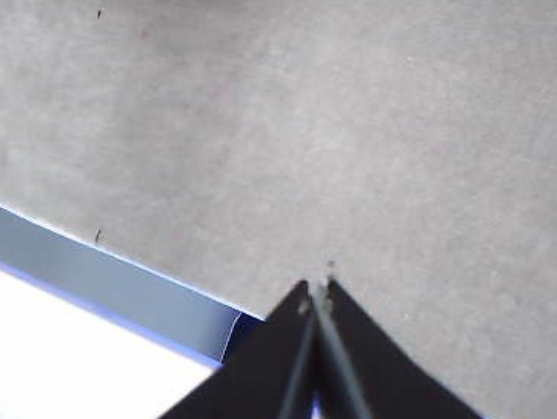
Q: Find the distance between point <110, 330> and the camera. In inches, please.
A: It's about 18.2 inches away.
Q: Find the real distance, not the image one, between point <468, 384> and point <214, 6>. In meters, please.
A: Around 0.280 meters.
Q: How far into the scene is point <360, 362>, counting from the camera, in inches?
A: 3.8 inches from the camera.
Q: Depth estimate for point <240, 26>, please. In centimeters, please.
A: Maybe 44.3 centimeters.
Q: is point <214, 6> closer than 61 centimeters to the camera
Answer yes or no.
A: Yes
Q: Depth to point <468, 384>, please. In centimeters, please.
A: Approximately 36.3 centimeters.
